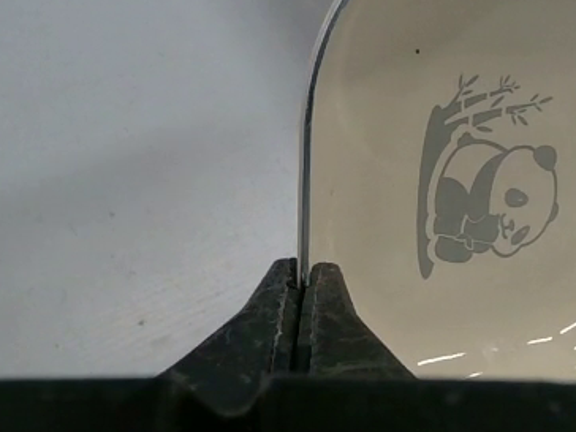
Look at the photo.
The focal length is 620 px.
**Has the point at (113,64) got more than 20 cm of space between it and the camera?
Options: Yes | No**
Yes

